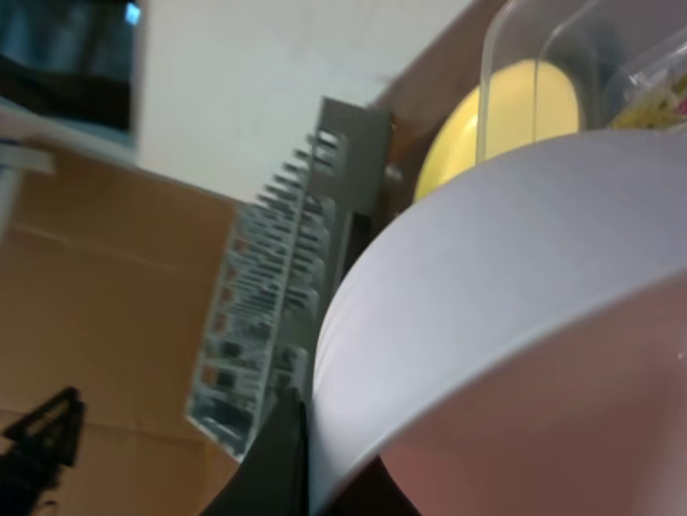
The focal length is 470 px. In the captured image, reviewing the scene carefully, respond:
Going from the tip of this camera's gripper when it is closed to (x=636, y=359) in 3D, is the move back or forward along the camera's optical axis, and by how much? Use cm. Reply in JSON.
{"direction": "forward", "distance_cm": 3.6}

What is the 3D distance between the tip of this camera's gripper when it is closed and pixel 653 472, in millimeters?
102

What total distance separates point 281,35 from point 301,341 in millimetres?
412

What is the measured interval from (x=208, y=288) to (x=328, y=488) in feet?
3.719

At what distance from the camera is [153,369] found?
3.461 feet

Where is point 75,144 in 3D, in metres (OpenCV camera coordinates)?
(-0.649, -0.275, 1.069)

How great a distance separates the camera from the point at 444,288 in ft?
0.234

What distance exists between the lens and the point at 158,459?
3.370ft

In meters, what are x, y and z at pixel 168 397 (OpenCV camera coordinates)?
(-0.411, 0.326, 1.057)

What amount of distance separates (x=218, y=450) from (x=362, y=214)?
0.709 m

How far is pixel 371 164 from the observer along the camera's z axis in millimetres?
621

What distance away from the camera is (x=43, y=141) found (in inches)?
40.96

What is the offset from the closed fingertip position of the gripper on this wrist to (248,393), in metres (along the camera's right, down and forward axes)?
(-0.171, 0.217, 0.760)

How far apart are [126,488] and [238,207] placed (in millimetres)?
710

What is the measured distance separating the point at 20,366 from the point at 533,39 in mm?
1107

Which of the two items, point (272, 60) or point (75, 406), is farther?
point (272, 60)

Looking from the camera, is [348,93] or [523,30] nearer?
[523,30]

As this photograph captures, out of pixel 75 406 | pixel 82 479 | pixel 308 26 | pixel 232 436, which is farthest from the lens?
pixel 82 479

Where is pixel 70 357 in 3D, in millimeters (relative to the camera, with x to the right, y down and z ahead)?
(-607, 222, 986)

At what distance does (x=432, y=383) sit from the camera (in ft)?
0.204

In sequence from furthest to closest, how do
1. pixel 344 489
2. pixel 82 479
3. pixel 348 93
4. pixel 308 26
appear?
pixel 82 479 > pixel 348 93 > pixel 308 26 > pixel 344 489

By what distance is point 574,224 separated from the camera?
0.215 ft

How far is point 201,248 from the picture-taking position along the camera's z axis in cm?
115.1

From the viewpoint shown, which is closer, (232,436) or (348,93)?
(232,436)

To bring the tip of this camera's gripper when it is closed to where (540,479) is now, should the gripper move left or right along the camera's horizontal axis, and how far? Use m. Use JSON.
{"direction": "right", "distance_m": 0.064}

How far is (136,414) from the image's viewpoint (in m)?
1.022

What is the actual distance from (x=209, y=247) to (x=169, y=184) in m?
0.189
